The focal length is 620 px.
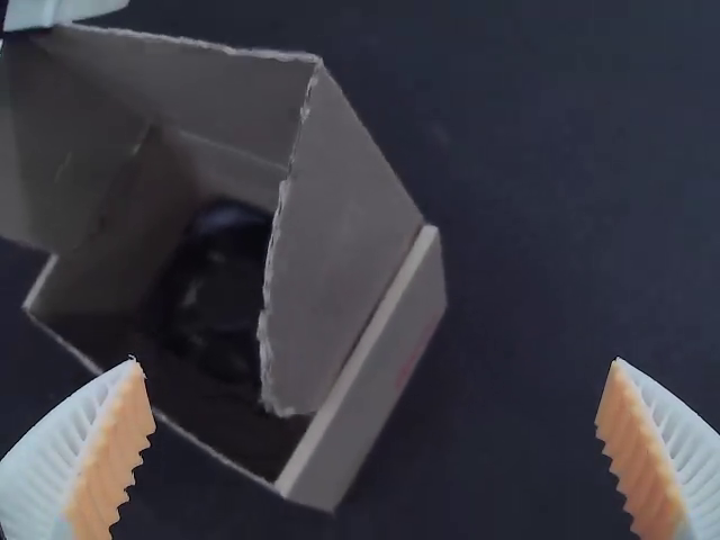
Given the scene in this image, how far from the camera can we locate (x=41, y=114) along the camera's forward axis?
0.24 m

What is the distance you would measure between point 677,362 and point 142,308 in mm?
324

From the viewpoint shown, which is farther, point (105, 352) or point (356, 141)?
point (105, 352)

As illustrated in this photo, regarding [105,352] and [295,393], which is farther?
[105,352]

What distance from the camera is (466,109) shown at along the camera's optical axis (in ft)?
1.31

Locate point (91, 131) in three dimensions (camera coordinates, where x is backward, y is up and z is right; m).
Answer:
(-0.275, 0.077, -0.140)

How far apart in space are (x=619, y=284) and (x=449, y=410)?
0.12 metres

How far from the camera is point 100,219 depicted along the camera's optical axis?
1.026 ft

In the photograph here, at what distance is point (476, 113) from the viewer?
39.7 cm

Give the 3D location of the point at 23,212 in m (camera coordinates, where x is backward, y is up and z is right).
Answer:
(-0.254, 0.035, -0.167)

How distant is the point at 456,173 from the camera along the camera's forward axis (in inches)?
14.91

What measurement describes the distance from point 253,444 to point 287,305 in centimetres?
15.8

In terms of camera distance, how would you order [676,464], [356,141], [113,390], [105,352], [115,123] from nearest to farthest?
[676,464] < [113,390] < [356,141] < [115,123] < [105,352]

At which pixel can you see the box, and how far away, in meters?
(350, 225), 0.202 meters

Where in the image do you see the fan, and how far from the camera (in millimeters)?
[219,293], 363 millimeters

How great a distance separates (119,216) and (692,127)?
0.38m

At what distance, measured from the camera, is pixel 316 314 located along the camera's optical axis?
203 millimetres

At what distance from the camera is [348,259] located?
0.21 metres

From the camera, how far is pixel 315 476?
0.25 metres
